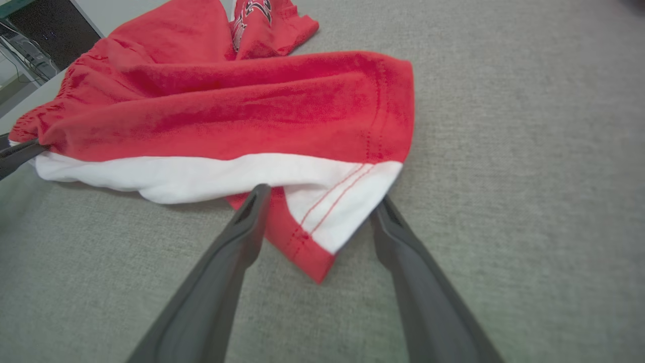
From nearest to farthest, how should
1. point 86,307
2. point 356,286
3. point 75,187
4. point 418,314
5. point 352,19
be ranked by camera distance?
point 418,314
point 356,286
point 86,307
point 75,187
point 352,19

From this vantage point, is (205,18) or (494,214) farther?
(205,18)

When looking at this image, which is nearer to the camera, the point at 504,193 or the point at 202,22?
the point at 504,193

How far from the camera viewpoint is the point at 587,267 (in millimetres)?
78

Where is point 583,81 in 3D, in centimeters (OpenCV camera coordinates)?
(13.5, -4.9, 12.0)

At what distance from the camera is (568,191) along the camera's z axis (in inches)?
3.65

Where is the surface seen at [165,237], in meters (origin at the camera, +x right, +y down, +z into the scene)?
(-0.083, 0.032, 0.130)

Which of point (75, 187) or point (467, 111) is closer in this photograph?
point (467, 111)

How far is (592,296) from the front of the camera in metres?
0.074

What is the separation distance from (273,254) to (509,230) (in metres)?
0.095

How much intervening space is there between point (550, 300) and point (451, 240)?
3.4 centimetres

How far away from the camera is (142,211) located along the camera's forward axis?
0.144m

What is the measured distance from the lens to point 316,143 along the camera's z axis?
12.1 centimetres

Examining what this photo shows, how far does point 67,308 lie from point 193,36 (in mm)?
218

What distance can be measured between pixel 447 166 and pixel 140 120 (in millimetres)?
180

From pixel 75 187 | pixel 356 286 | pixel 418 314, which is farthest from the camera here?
pixel 75 187

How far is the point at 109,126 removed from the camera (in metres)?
0.159

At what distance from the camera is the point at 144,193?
0.140 m

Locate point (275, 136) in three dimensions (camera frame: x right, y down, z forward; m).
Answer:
(-0.025, -0.023, 0.136)

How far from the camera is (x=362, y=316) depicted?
8.8cm

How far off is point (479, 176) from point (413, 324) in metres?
0.071

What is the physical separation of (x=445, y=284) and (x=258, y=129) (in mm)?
117

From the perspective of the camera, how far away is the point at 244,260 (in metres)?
0.077
